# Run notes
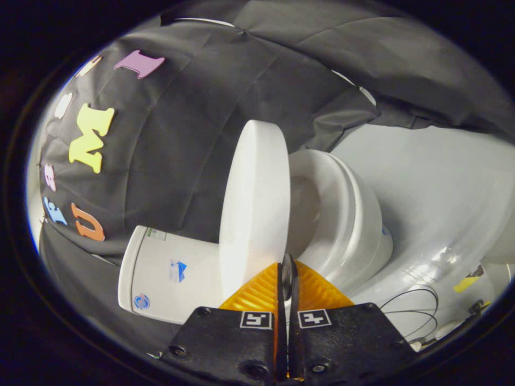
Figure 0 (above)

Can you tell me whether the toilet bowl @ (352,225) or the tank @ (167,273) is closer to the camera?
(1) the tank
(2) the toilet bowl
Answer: (2)
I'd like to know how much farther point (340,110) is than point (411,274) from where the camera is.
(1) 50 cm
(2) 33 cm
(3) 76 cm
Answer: (1)
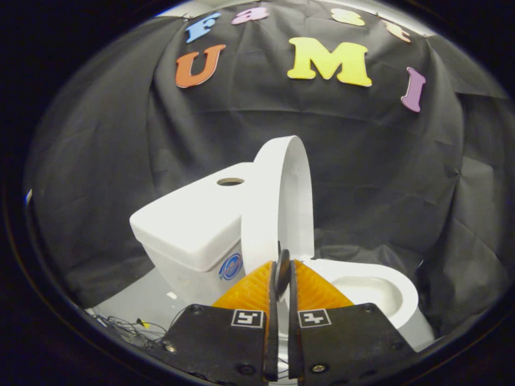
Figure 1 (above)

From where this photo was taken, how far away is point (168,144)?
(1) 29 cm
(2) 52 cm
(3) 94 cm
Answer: (3)
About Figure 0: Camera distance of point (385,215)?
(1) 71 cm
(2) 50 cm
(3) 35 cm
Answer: (2)
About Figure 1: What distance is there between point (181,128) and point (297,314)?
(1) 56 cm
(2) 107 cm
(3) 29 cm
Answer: (2)
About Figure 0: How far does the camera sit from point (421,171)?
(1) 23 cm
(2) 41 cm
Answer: (2)
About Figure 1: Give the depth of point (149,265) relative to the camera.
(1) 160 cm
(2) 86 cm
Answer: (2)
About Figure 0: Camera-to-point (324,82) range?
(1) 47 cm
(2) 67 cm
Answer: (2)
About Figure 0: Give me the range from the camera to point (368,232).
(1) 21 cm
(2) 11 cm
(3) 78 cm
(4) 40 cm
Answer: (1)
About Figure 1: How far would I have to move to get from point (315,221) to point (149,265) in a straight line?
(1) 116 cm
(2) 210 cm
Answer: (1)
